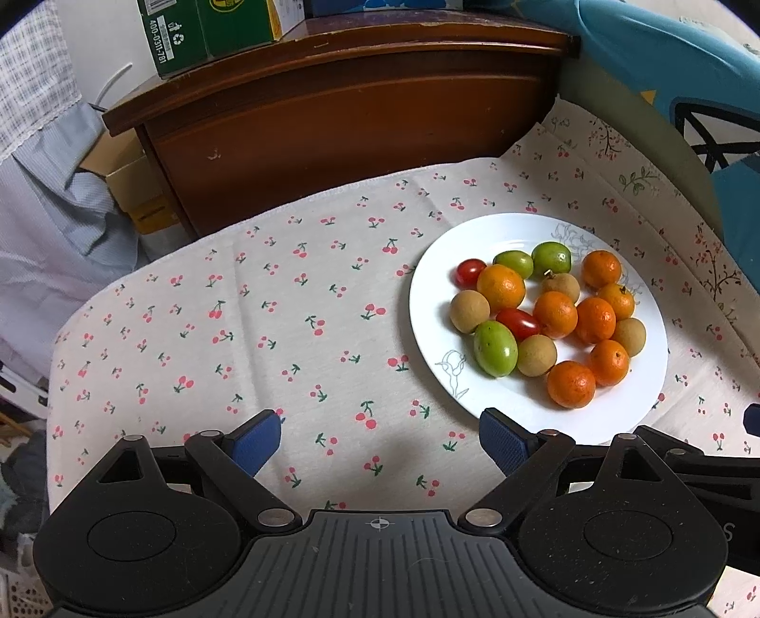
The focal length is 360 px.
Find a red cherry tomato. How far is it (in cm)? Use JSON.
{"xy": [468, 271], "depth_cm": 24.6}
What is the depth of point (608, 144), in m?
0.26
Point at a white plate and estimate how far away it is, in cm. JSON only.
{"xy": [616, 410], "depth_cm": 18.8}
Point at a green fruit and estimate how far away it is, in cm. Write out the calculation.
Pixel: (494, 342)
Edges: (495, 322), (495, 377)
Size in the image = 377 - 322 = 55 px
Physical size ≈ 3.3 cm
Distance from the camera = focal length * physical size / size in the image = 360 * 3.3 / 55 = 21.6 cm
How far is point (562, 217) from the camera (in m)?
0.31
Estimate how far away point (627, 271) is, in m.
0.25
